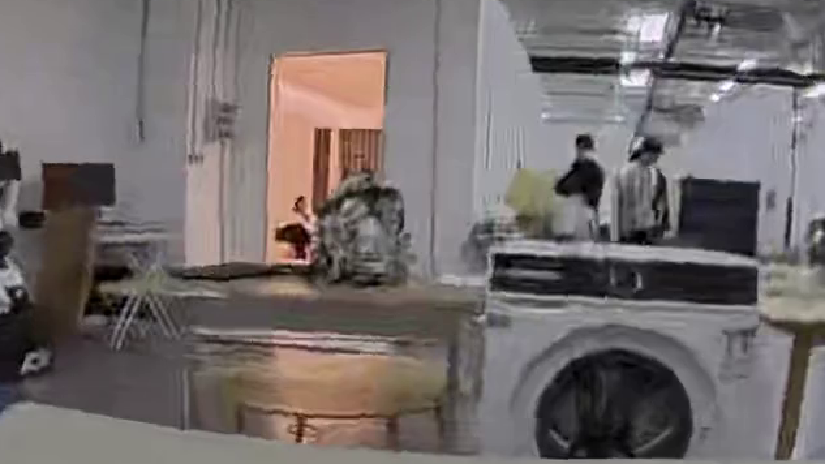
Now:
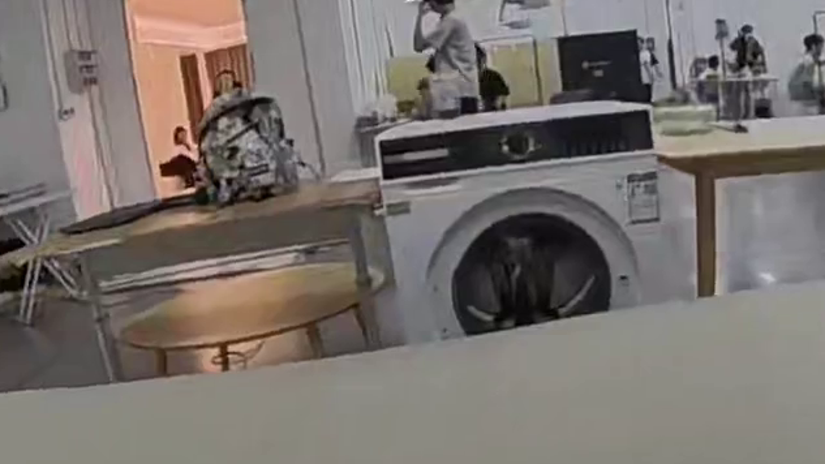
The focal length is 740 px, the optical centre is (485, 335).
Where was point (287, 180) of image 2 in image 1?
[397, 272]
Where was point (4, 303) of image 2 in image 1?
[98, 325]
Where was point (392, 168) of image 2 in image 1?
[500, 281]
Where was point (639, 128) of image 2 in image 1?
[746, 283]
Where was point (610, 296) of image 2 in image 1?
[688, 444]
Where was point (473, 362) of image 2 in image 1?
out of view
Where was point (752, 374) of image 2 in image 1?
out of view
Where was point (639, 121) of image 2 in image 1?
[747, 276]
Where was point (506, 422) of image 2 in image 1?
out of view
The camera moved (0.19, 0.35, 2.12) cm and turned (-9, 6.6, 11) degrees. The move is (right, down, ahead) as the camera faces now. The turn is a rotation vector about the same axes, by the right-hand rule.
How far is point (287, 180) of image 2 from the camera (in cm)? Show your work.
Match in image 1: (397, 272)
Lens distortion: small
Corrected for the turn = (397, 272) rotated by (9, -6.6, -11) degrees = (284, 178)
Shift in x = 284 - 287 = -3 px, too small to triangulate
Estimated depth: about 173.0 cm
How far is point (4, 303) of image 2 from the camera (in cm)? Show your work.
Match in image 1: (98, 325)
Lens distortion: too large to triangulate
Estimated depth: about 463.5 cm
